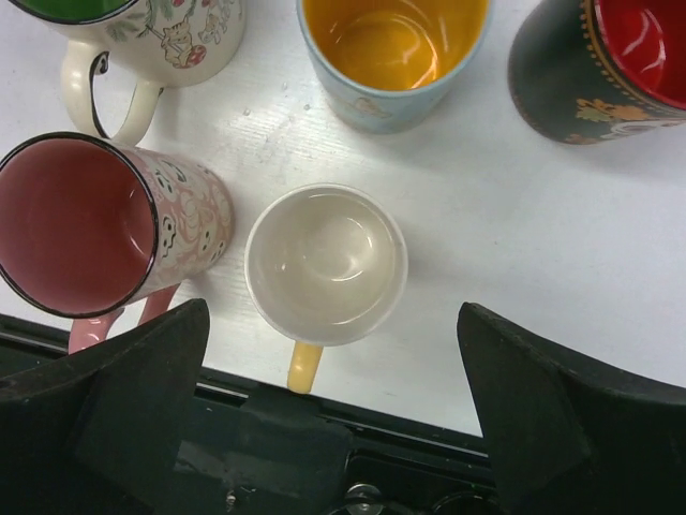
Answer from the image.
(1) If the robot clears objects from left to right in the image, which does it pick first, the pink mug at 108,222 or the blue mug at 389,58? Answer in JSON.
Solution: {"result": "the pink mug"}
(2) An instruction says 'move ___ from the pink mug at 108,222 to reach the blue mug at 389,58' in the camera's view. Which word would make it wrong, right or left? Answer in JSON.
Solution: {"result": "left"}
